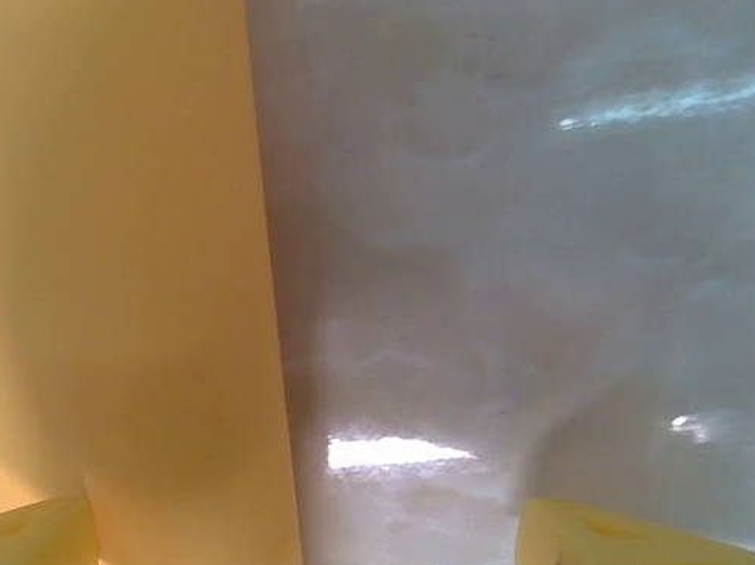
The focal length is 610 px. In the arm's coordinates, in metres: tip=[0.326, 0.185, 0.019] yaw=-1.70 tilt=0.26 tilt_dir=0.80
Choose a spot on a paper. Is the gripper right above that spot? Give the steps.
Paper: at (43, 230)
Going straight down, the gripper lands at: (319, 489)
Offset right in the picture ≈ -0.043 m
Offset up in the picture ≈ 0.044 m
Picture right, in the arm's axes = (cos(yaw), sin(yaw)) = (cos(-1.70), sin(-1.70)) = (-0.129, -0.992)
Picture up, in the arm's axes = (-sin(yaw), cos(yaw)) = (0.992, -0.129)
Move = offset right · picture right + offset up · picture up = -0.043 · (-0.129, -0.992) + 0.044 · (0.992, -0.129) = (0.049, 0.037) m
Target = tip + move = (0.326, 0.185) + (0.049, 0.037) = (0.375, 0.222) m
Distance to move = √(0.049² + 0.037²) = 0.061 m
Lined up (within 0.02 m)? 0.061 ≥ 0.02, so no
